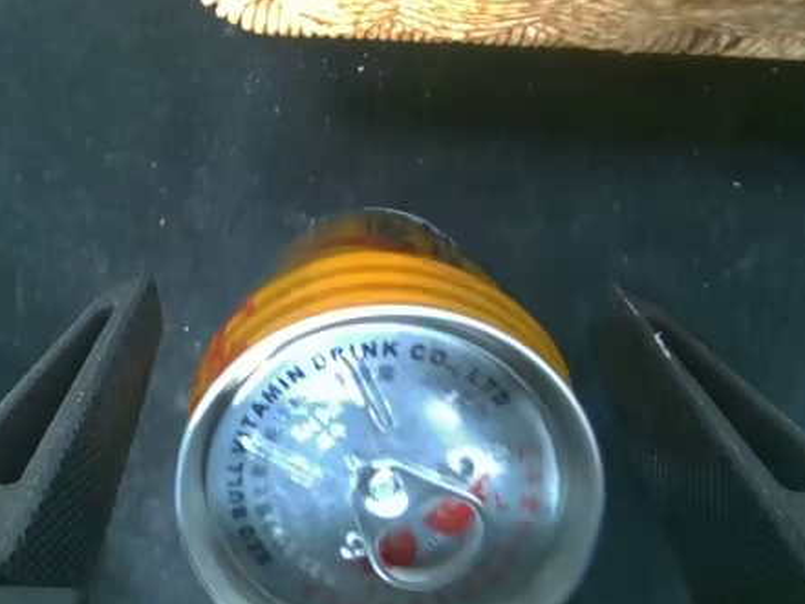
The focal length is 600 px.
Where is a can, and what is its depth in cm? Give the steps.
Location: (390, 471)
Opposite edges: (187, 427), (590, 427)
Size in pixels = 590 - 187 = 403 px
Real size ≈ 5.5 cm
Distance from the camera = focal length * real size / size in pixels = 600 * 5.5 / 403 = 8.2 cm
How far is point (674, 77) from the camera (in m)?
0.14
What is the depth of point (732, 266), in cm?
15.7
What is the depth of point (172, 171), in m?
0.16
